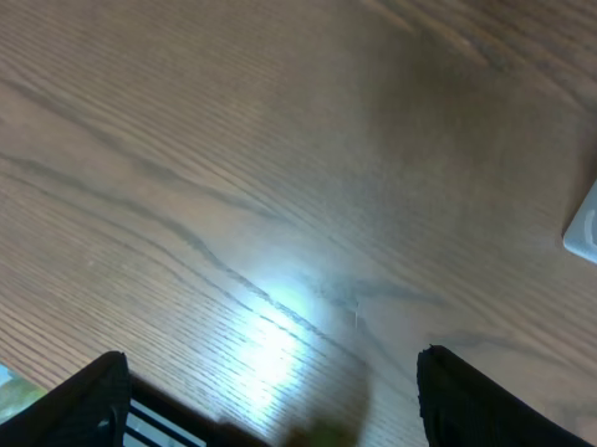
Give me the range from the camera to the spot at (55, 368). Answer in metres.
0.39 m

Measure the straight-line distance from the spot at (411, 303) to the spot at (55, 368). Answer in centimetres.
34 cm

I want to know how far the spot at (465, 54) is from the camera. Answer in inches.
12 in

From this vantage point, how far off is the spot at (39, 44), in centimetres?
36 cm

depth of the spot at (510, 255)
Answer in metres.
0.32 m

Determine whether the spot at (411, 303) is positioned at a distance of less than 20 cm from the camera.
no

